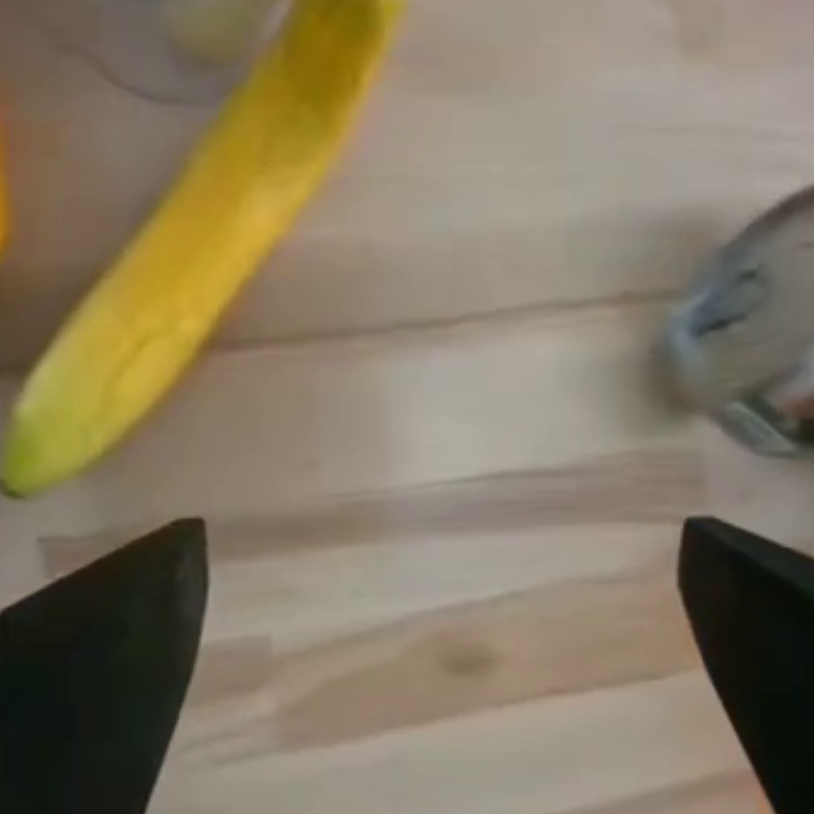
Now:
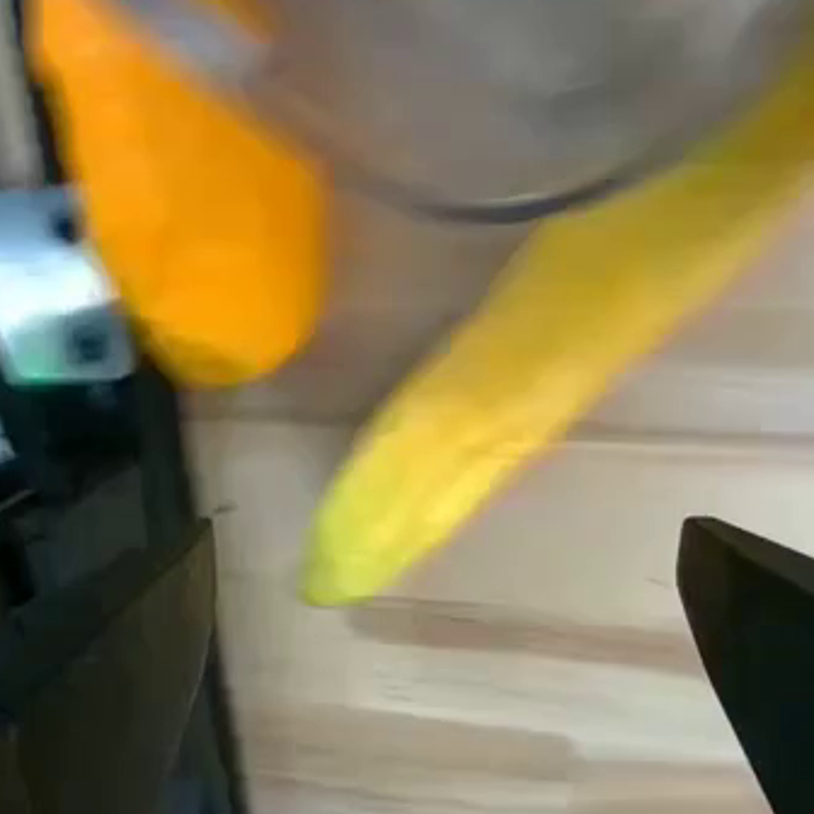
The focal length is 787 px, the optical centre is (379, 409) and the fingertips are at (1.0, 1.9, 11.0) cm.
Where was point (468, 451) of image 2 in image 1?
[146, 333]
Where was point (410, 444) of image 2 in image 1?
[96, 332]
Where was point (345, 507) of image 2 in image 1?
[42, 393]
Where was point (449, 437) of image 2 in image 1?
[127, 323]
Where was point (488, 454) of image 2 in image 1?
[162, 334]
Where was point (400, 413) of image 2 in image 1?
[83, 315]
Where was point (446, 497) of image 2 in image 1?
[136, 370]
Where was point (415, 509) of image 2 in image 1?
[109, 384]
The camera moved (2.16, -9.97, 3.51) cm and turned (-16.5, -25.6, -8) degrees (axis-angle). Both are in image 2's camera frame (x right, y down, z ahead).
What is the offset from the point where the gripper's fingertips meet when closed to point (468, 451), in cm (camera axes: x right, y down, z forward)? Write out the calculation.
Same point in image 1: (146, 333)
Lens distortion: small
With the camera's turn undone = (146, 333) rotated by (16.5, 25.6, 8) degrees = (533, 84)
Disparity in y = 84 − 451 = -367 px
Pixels from centre = 84 − 409 = -325 px
Depth = (focal length × move down − pixels from centre × move ahead) ÷ disparity = (787 × (-9.97) − (-325) × 3.51) ÷ (-367) = (-7846.39 − (-1140.75)) ÷ (-367) = -6705.64 ÷ (-367) = 18.3 cm
Right of the camera = (x − centre x) × depth ÷ focal length = (468 − 379) × 18.3 ÷ 787 = 2.1 cm
Down from the camera = (y − centre y) × depth ÷ focal length = (451 − 409) × 18.3 ÷ 787 = 1.0 cm
Offset = (right, down, depth) − fingertips = (2.1, 1.0, 18.3) − (1.0, 1.9, 11.0) = (1.1, -0.9, 7.3) cm
If I closed now, would that point be between the fingertips? no
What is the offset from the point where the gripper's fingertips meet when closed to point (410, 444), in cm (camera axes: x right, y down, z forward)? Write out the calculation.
Same point in image 1: (96, 332)
Lens distortion: small
With the camera's turn undone = (96, 332) rotated by (16.5, 25.6, 8) degrees = (484, 82)
Disparity in y = 82 − 444 = -362 px
Pixels from centre = 82 − 409 = -327 px
Depth = (focal length × move down − pixels from centre × move ahead) ÷ disparity = (787 × (-9.97) − (-327) × 3.51) ÷ (-362) = (-7846.39 − (-1147.77)) ÷ (-362) = -6698.62 ÷ (-362) = 18.5 cm
Right of the camera = (x − centre x) × depth ÷ focal length = (410 − 379) × 18.5 ÷ 787 = 0.7 cm
Down from the camera = (y − centre y) × depth ÷ focal length = (444 − 409) × 18.5 ÷ 787 = 0.8 cm
Offset = (right, down, depth) − fingertips = (0.7, 0.8, 18.5) − (1.0, 1.9, 11.0) = (-0.3, -1.1, 7.5) cm
If I closed now, would that point be between the fingertips? no
